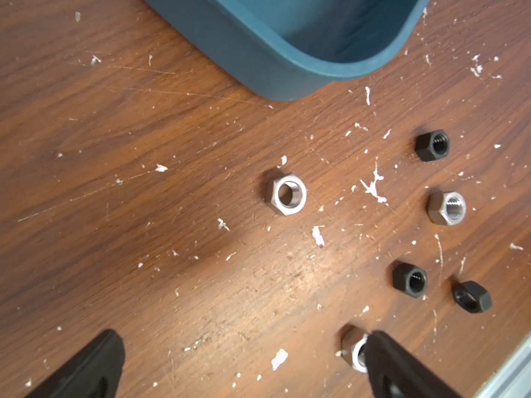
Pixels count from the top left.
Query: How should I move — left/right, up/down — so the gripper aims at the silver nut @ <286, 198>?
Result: 1.2 inches to the right and 0.3 inches up.
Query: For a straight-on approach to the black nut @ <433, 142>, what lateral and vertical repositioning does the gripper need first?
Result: 6.0 inches to the right and 1.2 inches up.
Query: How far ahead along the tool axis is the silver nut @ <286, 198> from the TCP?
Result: Approximately 3.5 inches.
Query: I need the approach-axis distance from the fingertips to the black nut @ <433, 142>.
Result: Approximately 5.3 inches.
